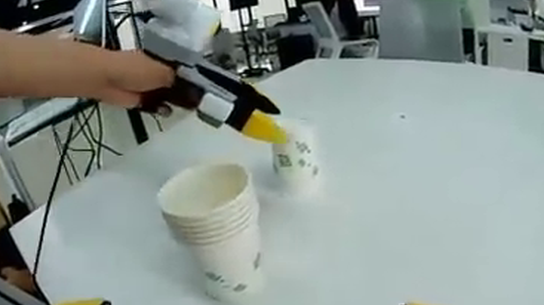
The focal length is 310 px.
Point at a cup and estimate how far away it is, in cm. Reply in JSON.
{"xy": [226, 206], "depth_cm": 20.9}
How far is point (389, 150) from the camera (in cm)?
45.6
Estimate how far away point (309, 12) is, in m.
2.22
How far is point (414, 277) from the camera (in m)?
0.24
